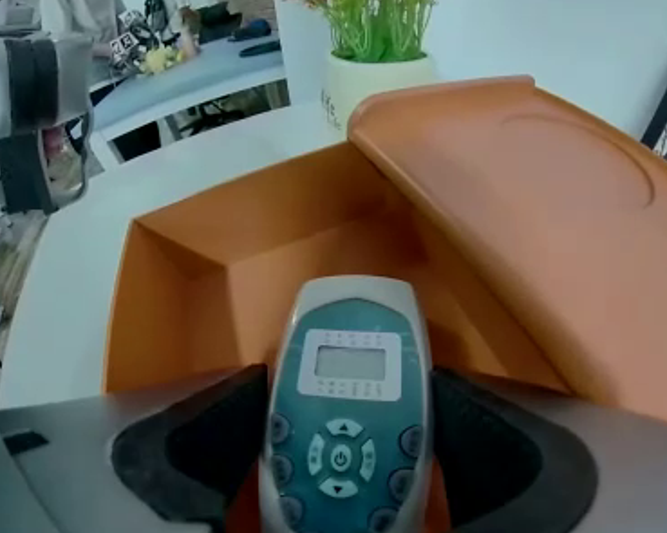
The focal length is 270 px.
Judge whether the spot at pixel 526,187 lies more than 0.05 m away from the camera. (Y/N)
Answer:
Y.
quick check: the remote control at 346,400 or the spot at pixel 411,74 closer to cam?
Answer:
Pretty sure it's the remote control at 346,400.
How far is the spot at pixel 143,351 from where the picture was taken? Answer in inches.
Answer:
Estimated at 4.1 in.
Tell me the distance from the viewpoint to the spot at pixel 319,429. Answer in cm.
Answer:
The spot at pixel 319,429 sits about 8.0 cm away.
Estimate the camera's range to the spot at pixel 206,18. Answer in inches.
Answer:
61.1 in, roughly.
